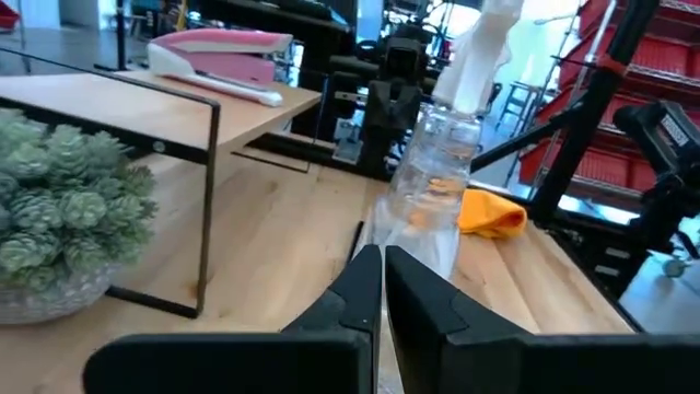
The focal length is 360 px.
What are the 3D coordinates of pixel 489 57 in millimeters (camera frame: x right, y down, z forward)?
(65, -69, 168)

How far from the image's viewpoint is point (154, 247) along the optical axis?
37.8 cm

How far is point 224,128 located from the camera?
31.5cm

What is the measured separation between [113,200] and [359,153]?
553mm

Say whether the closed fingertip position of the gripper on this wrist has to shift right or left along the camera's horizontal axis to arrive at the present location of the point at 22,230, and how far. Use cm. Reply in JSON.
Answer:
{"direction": "left", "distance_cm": 20.0}

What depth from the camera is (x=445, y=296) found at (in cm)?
7.2

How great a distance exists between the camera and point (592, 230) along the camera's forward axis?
736 millimetres

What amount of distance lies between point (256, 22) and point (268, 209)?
73.8 centimetres

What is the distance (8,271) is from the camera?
0.658ft

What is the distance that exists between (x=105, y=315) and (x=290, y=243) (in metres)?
0.207

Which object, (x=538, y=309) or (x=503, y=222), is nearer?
(x=538, y=309)

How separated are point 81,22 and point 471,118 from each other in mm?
5301

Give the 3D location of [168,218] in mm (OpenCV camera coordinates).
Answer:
(-228, 22, 436)

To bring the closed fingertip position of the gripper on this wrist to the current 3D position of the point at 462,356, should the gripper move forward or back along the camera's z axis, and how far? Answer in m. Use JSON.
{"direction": "back", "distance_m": 0.058}

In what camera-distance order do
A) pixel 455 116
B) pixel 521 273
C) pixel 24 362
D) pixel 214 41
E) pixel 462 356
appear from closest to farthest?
pixel 462 356 < pixel 455 116 < pixel 24 362 < pixel 214 41 < pixel 521 273

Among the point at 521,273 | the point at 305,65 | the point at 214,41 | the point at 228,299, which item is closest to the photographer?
the point at 228,299

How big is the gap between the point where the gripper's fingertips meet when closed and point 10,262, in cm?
21.0

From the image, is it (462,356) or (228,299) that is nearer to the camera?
(462,356)

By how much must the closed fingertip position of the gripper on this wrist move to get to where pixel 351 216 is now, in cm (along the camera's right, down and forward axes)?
(-1.2, 0.5, 44.9)

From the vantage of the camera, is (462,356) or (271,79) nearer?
(462,356)

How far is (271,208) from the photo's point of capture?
1.701 ft

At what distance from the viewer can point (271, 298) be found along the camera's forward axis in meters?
0.351

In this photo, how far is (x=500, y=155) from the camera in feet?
2.382

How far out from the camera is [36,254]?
0.199 meters

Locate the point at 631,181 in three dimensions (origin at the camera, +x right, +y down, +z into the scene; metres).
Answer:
(1.971, -0.140, 2.478)

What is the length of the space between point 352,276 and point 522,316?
412 millimetres

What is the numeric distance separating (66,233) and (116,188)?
43mm
